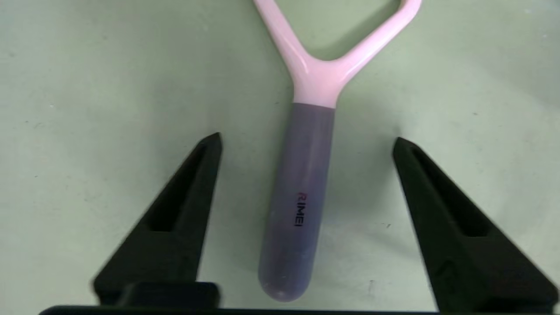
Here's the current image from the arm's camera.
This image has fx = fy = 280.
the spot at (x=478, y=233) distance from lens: 76mm.
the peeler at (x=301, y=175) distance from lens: 102mm.
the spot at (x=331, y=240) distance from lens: 129mm.
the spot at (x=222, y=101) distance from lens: 113mm.
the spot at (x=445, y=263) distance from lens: 76mm.
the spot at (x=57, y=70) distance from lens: 109mm.
